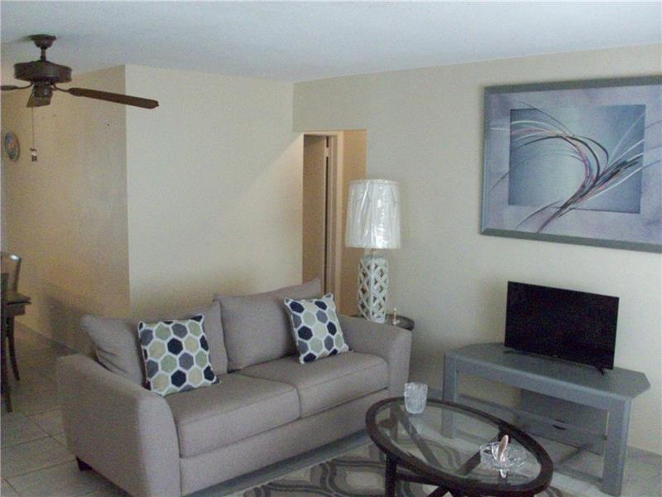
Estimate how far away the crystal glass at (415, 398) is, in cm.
339.4
